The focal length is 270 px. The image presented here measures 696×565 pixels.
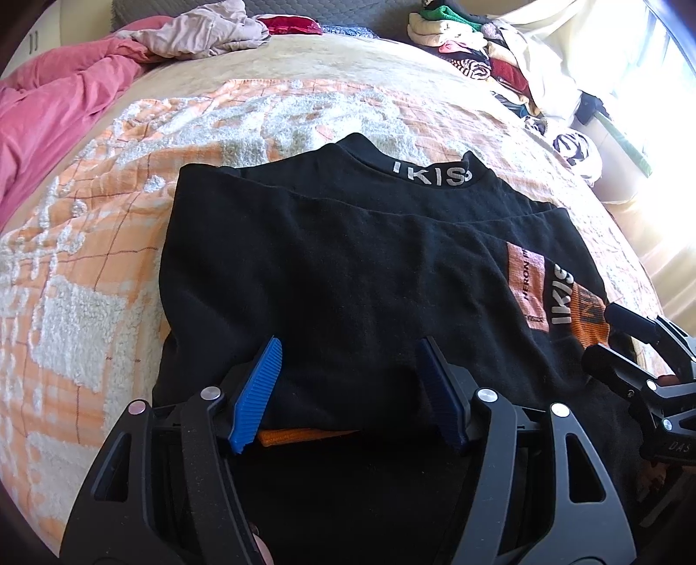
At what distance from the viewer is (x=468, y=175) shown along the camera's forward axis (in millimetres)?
238

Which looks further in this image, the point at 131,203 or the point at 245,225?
the point at 131,203

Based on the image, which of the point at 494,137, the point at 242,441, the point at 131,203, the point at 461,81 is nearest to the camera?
the point at 242,441

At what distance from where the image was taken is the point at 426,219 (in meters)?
0.176

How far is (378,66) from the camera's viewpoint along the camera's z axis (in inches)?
22.02

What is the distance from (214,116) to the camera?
10.06 inches

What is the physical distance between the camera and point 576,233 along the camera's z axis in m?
0.219

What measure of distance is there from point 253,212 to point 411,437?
146 mm

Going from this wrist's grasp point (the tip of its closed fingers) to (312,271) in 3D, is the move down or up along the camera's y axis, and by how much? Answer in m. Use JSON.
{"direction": "up", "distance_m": 0.037}

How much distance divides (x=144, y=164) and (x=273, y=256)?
0.177 metres

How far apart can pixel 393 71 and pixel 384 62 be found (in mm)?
133

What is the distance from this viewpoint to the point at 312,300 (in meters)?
0.124

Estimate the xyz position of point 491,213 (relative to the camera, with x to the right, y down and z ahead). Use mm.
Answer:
(135, -60, 220)

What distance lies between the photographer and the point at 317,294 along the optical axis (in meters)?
0.126

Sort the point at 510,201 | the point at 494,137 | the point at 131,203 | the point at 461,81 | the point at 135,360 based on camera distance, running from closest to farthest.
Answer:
the point at 135,360 < the point at 131,203 < the point at 510,201 < the point at 494,137 < the point at 461,81

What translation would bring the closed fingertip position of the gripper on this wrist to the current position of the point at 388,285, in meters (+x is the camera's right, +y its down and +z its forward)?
(0.022, -0.030, 0.008)

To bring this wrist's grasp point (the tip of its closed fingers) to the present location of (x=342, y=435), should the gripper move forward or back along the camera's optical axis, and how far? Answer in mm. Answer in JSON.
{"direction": "back", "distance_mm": 25}

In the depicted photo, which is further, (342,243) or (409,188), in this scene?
(409,188)

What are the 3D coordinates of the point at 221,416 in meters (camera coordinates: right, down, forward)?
(-0.036, 0.040, 0.063)

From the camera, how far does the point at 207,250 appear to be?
124 mm

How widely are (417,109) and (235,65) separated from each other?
0.460m

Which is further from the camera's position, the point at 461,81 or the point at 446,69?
the point at 446,69

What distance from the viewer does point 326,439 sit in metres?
0.103

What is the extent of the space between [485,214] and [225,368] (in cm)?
23.2

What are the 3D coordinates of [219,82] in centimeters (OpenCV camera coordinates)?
(-24.8, -37.6, 37.2)

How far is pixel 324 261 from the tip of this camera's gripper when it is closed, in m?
0.045

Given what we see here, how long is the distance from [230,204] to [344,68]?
57.4 cm
